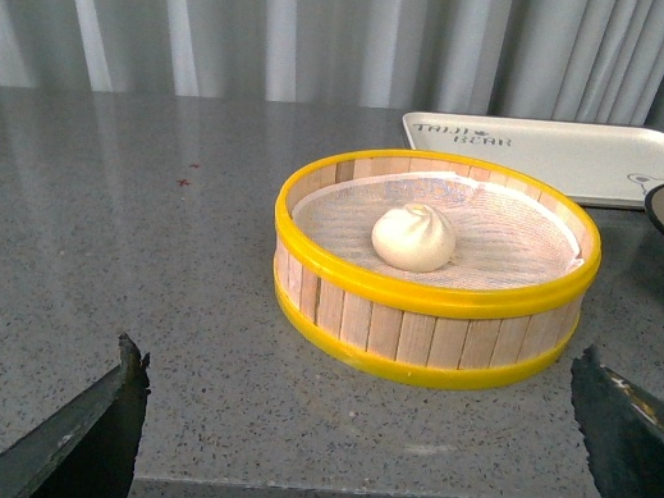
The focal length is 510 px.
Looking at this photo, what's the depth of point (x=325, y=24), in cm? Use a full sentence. Relative to the camera, point (x=325, y=24) sits at a depth of 77.3 centimeters.
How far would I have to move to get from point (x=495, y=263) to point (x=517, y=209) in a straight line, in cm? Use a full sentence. The distance from point (x=495, y=263) to point (x=517, y=209) is 7.5 centimeters.
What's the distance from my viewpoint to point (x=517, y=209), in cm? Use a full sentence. Relative to the camera, point (x=517, y=209) sits at a depth of 42.9 centimeters.
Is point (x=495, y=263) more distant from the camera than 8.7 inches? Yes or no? Yes
